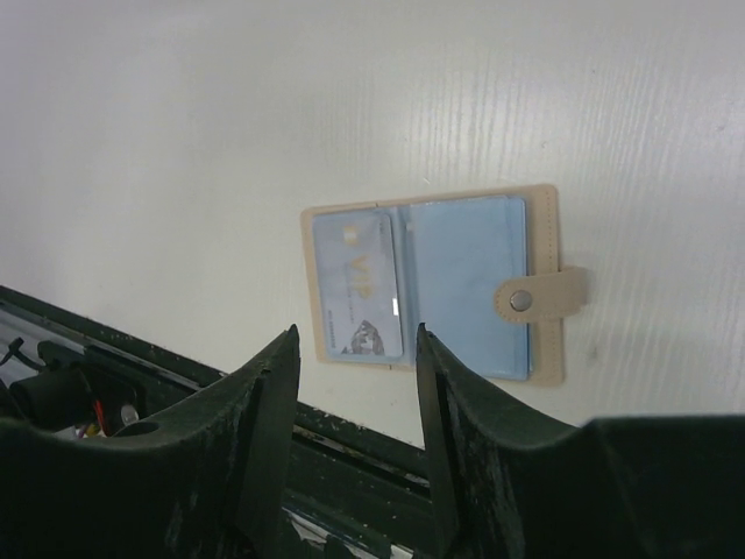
[request] Should the TCP slide left or right to align with the card holder at pixel (463,262)?
[reply] right
[request] Project the fingertip-to-card holder at pixel (463,262) vector onto the approach axis: how long is it? Measure in cm.
[reply] 8.5
